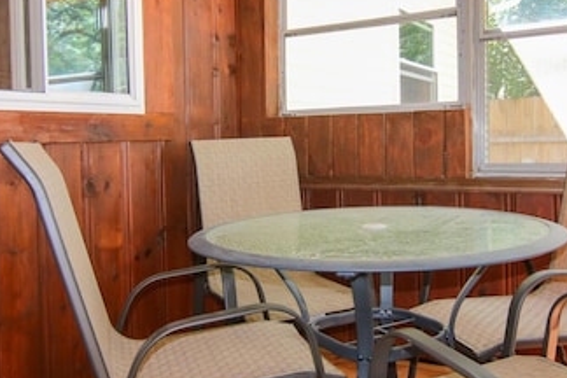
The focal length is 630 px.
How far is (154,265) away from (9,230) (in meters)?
0.70

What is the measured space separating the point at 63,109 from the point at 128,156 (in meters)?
0.34

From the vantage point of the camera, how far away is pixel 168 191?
9.19 ft

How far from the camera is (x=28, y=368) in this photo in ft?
7.51

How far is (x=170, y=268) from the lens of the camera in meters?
2.83

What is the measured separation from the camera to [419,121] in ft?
9.01

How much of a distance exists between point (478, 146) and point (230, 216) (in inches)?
43.4

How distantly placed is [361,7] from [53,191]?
2.02m

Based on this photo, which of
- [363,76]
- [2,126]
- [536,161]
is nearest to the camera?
[2,126]

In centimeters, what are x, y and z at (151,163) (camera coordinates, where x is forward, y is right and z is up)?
(271, -56, 11)

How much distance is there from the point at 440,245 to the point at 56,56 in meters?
1.66

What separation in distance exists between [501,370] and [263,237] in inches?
26.1

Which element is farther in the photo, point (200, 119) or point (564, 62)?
point (200, 119)

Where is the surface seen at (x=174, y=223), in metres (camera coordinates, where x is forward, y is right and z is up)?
(2.84, -0.48, -0.15)

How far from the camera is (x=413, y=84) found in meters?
2.82

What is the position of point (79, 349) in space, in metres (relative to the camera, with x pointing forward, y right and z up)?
(2.46, -0.76, -0.60)

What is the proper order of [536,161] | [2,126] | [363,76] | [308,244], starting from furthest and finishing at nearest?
[363,76] > [536,161] > [2,126] > [308,244]

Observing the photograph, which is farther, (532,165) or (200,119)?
(200,119)

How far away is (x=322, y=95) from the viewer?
3150 mm

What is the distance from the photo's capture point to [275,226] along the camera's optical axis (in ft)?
6.13

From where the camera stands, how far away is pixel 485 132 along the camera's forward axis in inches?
105

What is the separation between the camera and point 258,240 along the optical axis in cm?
161

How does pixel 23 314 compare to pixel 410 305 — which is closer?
pixel 23 314
